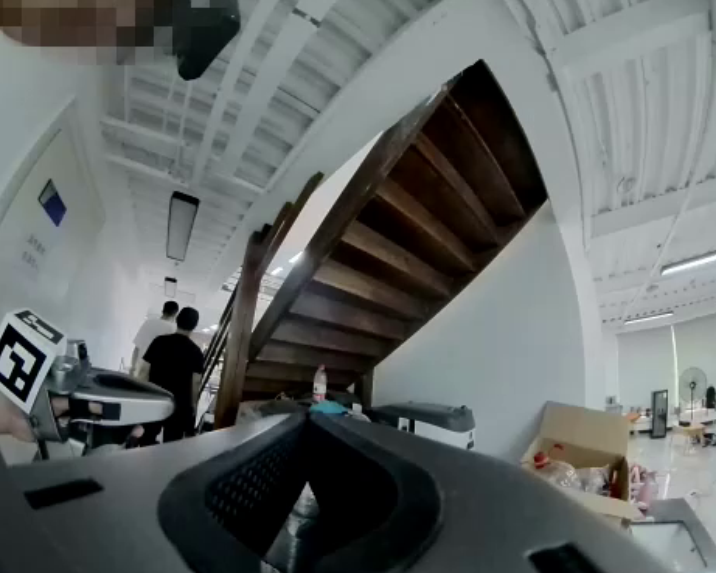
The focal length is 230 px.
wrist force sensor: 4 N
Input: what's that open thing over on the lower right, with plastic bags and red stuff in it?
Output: it's an open cardboard box.
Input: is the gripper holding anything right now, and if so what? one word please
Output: nothing
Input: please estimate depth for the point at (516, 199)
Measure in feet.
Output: 4.7 ft
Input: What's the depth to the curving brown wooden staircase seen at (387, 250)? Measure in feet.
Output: 4.6 ft
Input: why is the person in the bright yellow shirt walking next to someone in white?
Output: nobody there is in bright yellow, the person beside the one in white is wearing a black shirt.
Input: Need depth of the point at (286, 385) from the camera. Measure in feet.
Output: 6.5 ft
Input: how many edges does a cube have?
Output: a cube has 12 edges.
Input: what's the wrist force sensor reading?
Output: it reads 4 N
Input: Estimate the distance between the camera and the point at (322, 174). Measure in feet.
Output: 4.2 ft
